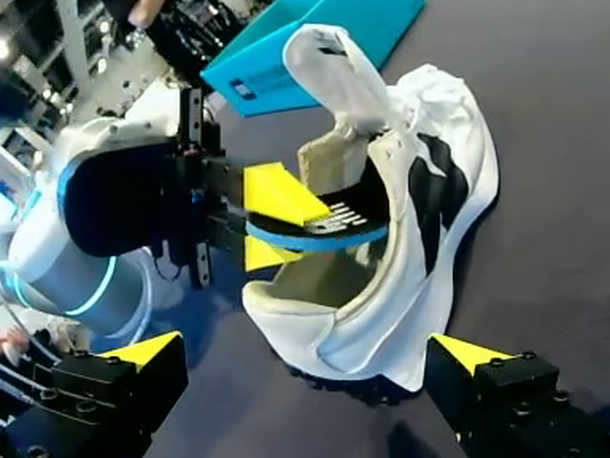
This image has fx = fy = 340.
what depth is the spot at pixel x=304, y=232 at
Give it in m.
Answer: 0.151
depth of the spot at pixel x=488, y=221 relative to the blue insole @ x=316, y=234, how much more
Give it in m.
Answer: 0.076
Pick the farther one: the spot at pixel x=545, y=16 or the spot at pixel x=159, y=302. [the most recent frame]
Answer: spot at pixel x=159, y=302
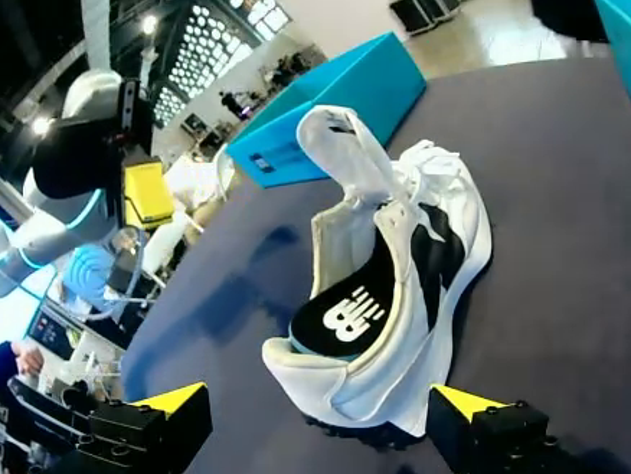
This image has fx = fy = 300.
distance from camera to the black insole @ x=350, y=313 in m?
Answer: 0.189
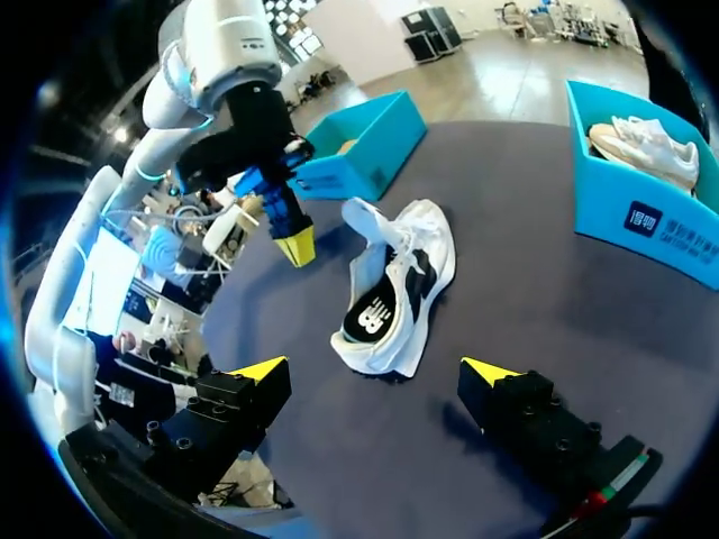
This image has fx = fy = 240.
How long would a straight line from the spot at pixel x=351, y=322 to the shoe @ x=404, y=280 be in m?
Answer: 0.083
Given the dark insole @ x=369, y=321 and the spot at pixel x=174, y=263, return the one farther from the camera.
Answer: spot at pixel x=174, y=263
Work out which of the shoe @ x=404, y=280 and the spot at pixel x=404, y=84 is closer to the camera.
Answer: shoe @ x=404, y=280
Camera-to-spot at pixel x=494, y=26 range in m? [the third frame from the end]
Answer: 0.341
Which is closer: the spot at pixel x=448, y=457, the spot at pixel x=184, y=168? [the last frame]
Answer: spot at pixel x=184, y=168
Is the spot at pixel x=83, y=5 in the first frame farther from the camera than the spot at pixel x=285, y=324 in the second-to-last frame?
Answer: yes
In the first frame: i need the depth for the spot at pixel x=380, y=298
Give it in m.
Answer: 0.161
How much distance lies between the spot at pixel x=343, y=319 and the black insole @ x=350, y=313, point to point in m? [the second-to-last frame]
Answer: 0.006
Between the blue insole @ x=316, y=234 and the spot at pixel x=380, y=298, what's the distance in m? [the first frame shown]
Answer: 0.046
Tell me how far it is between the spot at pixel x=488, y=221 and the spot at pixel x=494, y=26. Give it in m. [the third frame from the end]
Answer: 0.317
